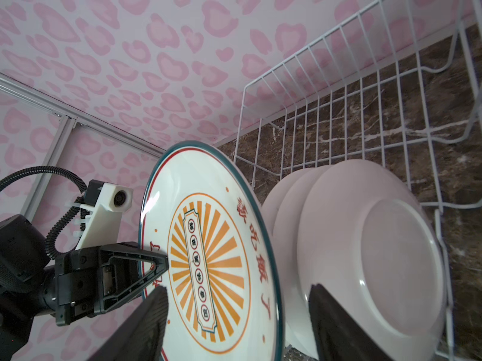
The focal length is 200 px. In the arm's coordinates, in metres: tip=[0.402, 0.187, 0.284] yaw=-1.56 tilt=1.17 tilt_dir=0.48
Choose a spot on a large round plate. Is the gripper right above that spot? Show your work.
Large round plate: pixel (203, 224)
Spot straight below the gripper: (269, 296)
Gap right in the image ≈ -0.067 m
Gap up in the image ≈ 0.053 m
Image right, in the arm's axes = (cos(yaw), sin(yaw)) = (cos(-1.56), sin(-1.56)) = (0.011, -1.000)
Image up, in the arm's axes = (-sin(yaw), cos(yaw)) = (1.000, 0.011)
Move = gap right × image right + gap up × image up = -0.067 × (0.011, -1.000) + 0.053 × (1.000, 0.011) = (0.052, 0.068) m
Goal = tip + move = (0.402, 0.187) + (0.052, 0.068) = (0.454, 0.255) m
Distance to move = √(0.052² + 0.068²) = 0.086 m
Lined up (within 0.02 m)? 0.086 ≥ 0.02, so no
